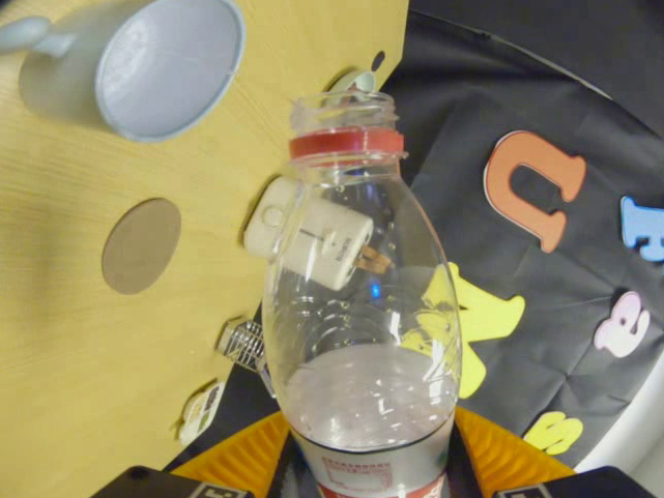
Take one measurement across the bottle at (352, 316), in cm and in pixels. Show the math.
Physical size ≈ 5.6 cm
Edges: (263, 322), (457, 311)
Size in pixels = √((457 − 263)² + (322 − 311)²) = 194 px
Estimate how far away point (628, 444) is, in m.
1.092
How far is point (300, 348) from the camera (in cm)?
9.0
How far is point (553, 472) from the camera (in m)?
0.075
